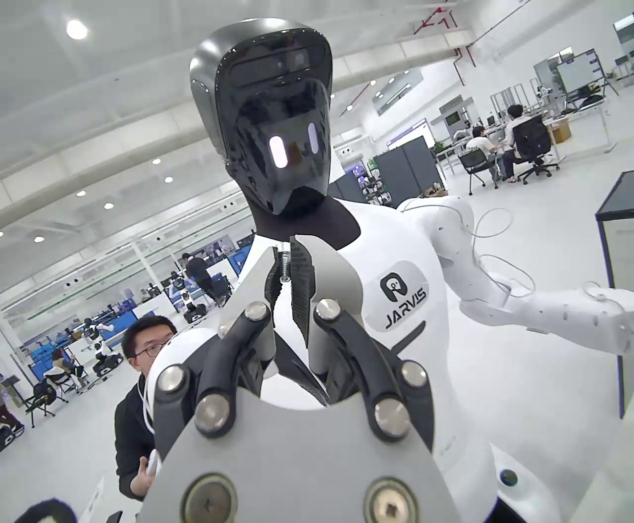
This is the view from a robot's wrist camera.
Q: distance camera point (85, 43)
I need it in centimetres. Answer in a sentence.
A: The estimated depth of point (85, 43) from the camera is 258 centimetres.
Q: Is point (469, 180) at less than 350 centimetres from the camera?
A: nope
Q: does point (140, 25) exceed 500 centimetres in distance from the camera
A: nope
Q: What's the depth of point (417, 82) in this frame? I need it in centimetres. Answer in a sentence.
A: From where the picture was taken, point (417, 82) is about 619 centimetres away.
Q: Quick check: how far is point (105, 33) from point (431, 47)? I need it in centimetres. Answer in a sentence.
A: The straight-line distance between point (105, 33) and point (431, 47) is 679 centimetres.
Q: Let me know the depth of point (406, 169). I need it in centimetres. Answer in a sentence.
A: From the lens, point (406, 169) is about 422 centimetres away.
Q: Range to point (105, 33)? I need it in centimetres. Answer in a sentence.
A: The camera is separated from point (105, 33) by 260 centimetres.
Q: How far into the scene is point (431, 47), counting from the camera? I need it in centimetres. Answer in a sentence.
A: The distance from the camera to point (431, 47) comes out to 548 centimetres.
